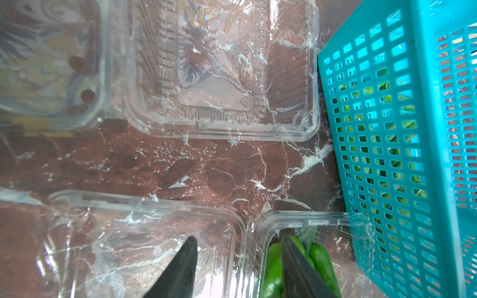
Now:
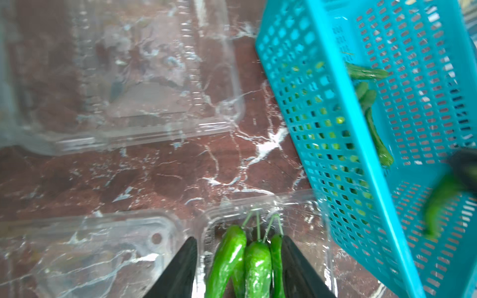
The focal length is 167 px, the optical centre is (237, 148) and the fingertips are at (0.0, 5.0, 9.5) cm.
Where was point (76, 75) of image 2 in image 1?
[157, 56]
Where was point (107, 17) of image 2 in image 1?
[191, 4]
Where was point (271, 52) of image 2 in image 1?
[339, 69]
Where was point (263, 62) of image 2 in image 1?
[323, 76]
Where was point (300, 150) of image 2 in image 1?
[343, 170]
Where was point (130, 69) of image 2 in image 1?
[204, 59]
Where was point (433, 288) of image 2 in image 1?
out of view
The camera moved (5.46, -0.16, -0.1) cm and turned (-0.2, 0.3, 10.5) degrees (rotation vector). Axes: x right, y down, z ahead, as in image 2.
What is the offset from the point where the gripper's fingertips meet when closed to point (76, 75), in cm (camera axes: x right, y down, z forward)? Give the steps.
Same point in image 1: (157, 56)
Lens distortion: small
Corrected for the turn = (157, 56) rotated by (0.2, -0.3, -10.5) degrees = (140, 71)
Shift in x = 140 - 76 = 64 px
Pixels from centre = 140 - 237 = -97 px
Depth = (focal length × move right - pixels from centre × move ahead) / shift = (167 × 5.46 - (-97) × (-0.1)) / 64 = (911.82 - 9.7) / 64 = 902.12 / 64 = 14.1 cm
Right of the camera ≈ -13.7 cm
Down from the camera ≈ -5.7 cm
From the fingertips = (right, down, depth) - fingertips = (-13.7, -5.7, 14.1) - (0.0, 5.0, 9.5) = (-13.7, -10.7, 4.6) cm
Would closing now pinch that exact spot? no
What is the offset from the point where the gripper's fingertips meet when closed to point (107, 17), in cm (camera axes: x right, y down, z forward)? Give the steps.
Same point in image 1: (191, 4)
Lens distortion: small
Corrected for the turn = (191, 4) rotated by (0.2, -0.3, -10.5) degrees = (164, 14)
Shift in x = 164 - 107 = 57 px
Pixels from centre = 164 - 237 = -73 px
Depth = (focal length × move right - pixels from centre × move ahead) / shift = (167 × 5.46 - (-73) × (-0.1)) / 57 = (911.82 - 7.3) / 57 = 904.52 / 57 = 15.9 cm
Right of the camera ≈ -12.5 cm
Down from the camera ≈ -11.7 cm
From the fingertips = (right, down, depth) - fingertips = (-12.5, -11.7, 15.9) - (0.0, 5.0, 9.5) = (-12.5, -16.7, 6.4) cm
Would closing now pinch that exact spot? no
